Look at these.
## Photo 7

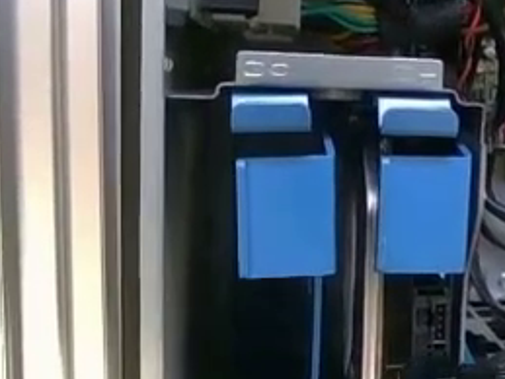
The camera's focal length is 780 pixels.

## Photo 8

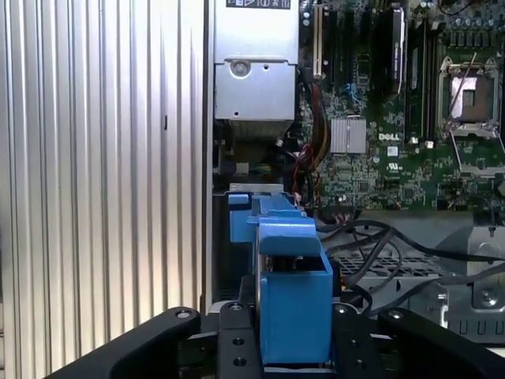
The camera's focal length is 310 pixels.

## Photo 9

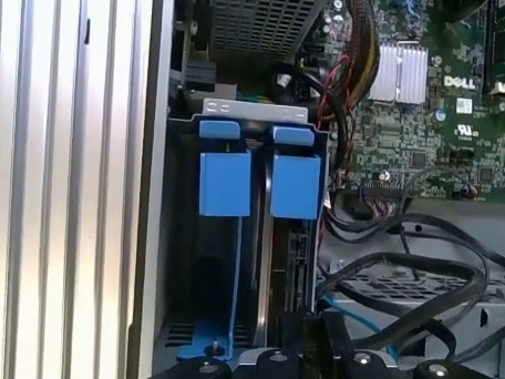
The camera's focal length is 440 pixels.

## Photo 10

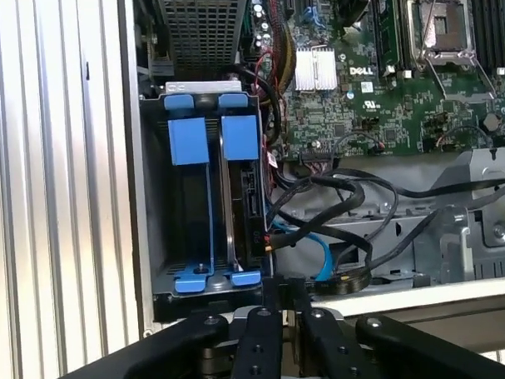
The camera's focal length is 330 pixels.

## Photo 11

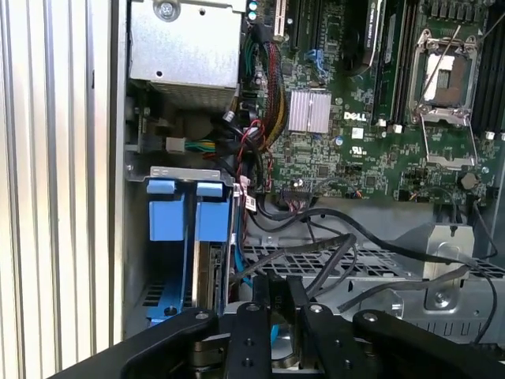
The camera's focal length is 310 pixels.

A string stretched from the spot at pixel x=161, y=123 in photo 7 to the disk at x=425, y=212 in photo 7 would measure 2 inches.
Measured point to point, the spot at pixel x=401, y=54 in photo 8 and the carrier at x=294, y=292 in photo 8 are 12 inches apart.
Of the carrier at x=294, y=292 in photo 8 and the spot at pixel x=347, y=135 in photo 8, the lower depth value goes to the carrier at x=294, y=292 in photo 8.
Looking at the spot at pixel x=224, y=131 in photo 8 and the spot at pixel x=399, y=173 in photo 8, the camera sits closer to the spot at pixel x=224, y=131 in photo 8.
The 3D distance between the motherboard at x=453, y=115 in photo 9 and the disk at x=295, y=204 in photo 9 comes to 8 inches.
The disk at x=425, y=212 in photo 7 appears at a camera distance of 6 inches.
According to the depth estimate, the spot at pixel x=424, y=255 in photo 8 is 16 inches from the camera.
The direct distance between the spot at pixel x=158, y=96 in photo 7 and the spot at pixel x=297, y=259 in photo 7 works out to 2 inches.
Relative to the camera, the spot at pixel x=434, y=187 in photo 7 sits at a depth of 6 inches.
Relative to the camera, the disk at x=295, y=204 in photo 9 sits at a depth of 7 inches.
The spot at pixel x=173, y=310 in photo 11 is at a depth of 9 inches.
